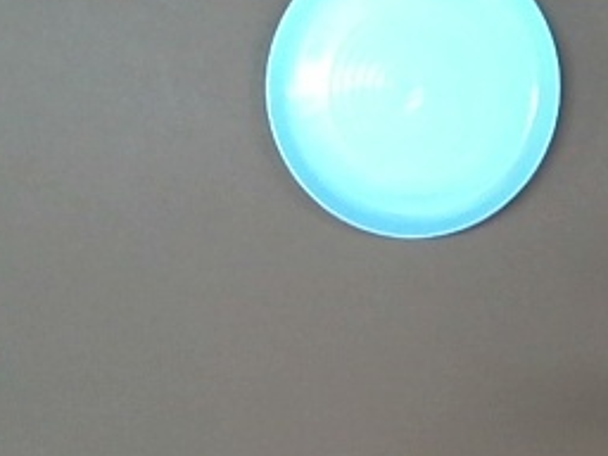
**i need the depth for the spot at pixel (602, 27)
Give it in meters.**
0.578

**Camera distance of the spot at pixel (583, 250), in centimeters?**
59.2

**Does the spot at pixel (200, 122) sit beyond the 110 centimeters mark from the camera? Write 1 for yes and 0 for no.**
0

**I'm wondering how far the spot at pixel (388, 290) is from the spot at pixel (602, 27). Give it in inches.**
8.6

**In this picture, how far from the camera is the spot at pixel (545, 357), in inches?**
23.7

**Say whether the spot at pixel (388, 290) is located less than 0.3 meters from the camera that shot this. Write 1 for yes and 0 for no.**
0

